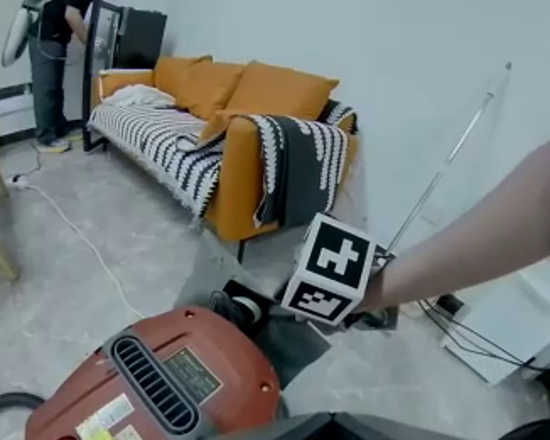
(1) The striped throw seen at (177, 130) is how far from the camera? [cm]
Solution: The striped throw seen at (177, 130) sits about 110.3 cm away.
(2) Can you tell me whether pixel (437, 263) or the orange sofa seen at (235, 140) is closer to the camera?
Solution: Looks like pixel (437, 263).
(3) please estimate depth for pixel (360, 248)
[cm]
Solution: I'd say 22.6 cm.
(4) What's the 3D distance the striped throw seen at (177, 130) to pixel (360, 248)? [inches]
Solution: I'd say 42.6 in.
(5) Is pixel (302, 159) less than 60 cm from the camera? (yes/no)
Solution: no
